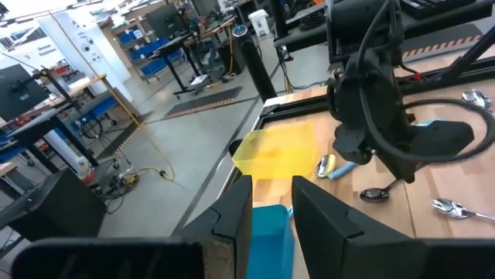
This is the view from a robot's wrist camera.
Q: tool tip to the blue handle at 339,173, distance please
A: 43.9 cm.
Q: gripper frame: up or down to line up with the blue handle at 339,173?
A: Down.
